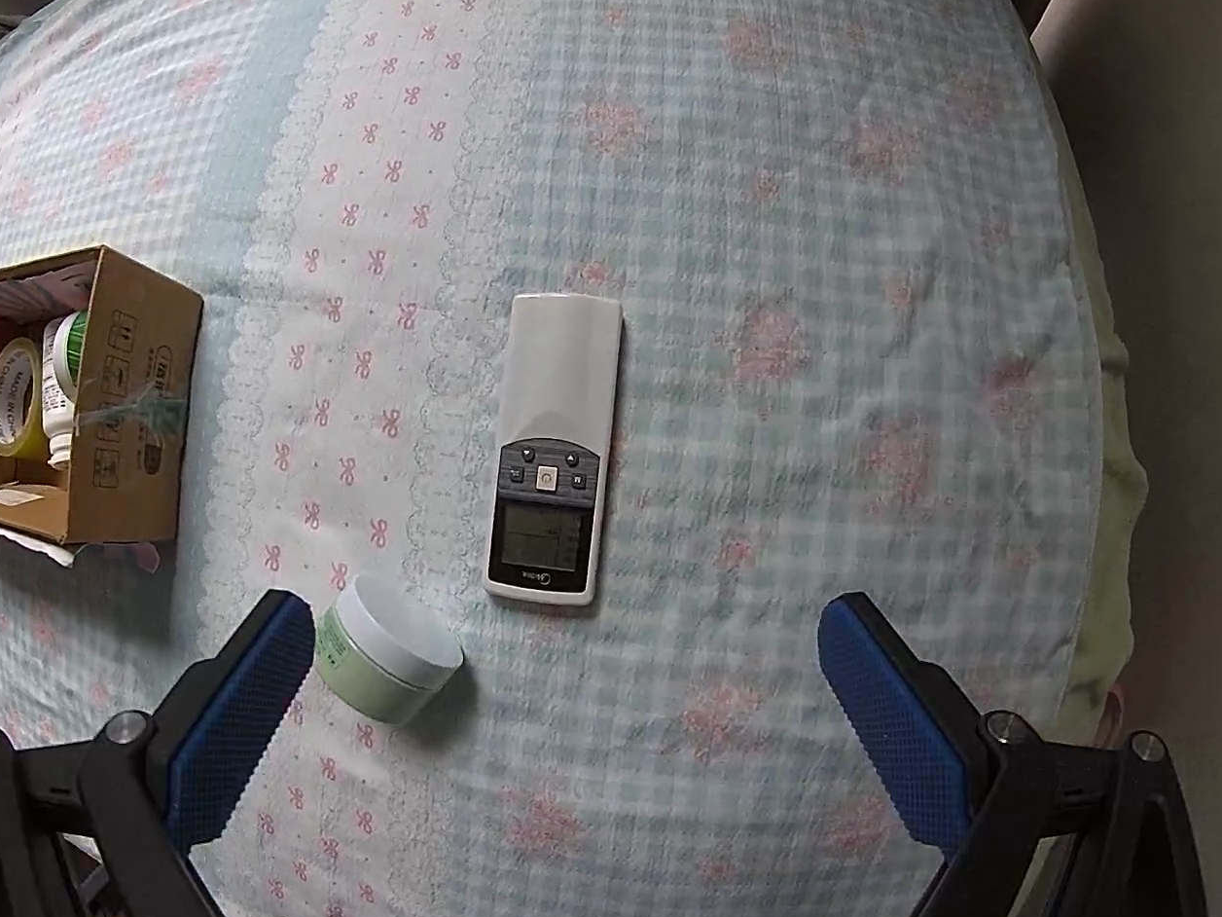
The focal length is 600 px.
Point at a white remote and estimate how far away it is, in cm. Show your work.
Pixel: (564, 340)
Endpoints: (538, 601), (566, 294)
Apparent size = sqrt((566 - 538)**2 + (601 - 294)**2) = 308 px
Real size ~ 15.6 cm
Distance from the camera = focal length * real size / apparent size = 600 * 15.6 / 308 = 30.4 cm
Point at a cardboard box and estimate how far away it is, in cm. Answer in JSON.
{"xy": [116, 490], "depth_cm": 27.4}
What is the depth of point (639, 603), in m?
0.296
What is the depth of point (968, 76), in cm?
30.1
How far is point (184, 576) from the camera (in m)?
0.328
